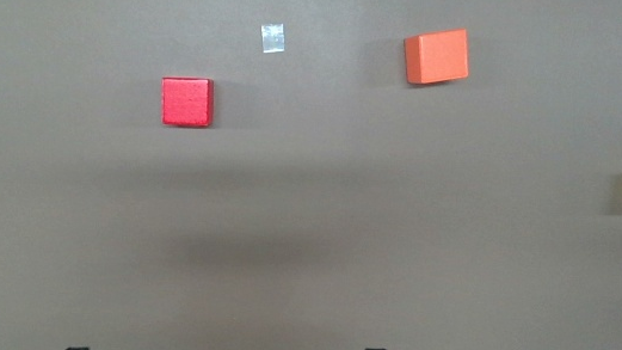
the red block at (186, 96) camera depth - 47.5 cm
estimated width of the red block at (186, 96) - 5.1 cm
